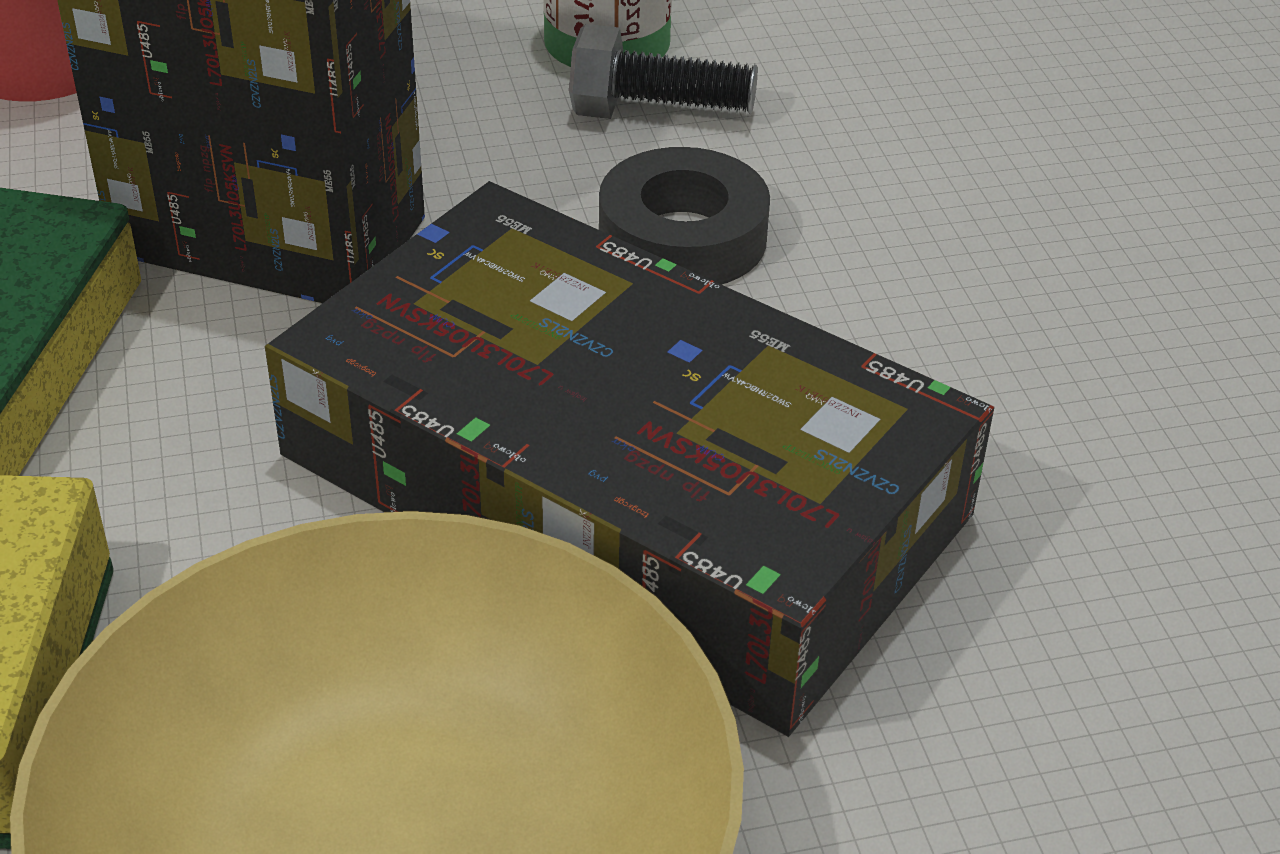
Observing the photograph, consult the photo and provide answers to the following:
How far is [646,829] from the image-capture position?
0.489 m

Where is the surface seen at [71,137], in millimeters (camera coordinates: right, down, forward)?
(-222, -113, 742)

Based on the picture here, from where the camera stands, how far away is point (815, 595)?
19.95 inches

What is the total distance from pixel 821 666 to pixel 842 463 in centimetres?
5.9

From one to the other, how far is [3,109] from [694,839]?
0.451m

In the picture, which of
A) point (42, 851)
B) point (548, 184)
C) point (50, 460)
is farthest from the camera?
point (548, 184)

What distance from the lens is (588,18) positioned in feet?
2.519

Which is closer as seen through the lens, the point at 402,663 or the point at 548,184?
the point at 402,663

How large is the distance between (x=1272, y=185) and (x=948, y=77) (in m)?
0.138

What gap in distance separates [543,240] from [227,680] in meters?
0.183

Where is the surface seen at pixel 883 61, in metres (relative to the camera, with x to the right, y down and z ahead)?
(0.102, -0.153, 0.796)

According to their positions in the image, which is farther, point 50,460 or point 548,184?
point 548,184

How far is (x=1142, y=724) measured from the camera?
537 mm

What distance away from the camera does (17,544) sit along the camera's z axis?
0.526 m

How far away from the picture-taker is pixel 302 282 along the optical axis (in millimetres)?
664

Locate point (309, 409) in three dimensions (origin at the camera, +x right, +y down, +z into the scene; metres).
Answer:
(-0.102, -0.005, 0.584)

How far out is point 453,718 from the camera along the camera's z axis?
0.528 metres

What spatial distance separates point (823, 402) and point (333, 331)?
0.498 ft

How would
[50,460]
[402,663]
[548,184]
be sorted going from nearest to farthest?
[402,663], [50,460], [548,184]

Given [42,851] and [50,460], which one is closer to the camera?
[42,851]

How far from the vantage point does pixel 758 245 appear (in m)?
0.685

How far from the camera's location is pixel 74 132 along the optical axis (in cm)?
74.4

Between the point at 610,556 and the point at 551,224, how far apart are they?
0.142 m
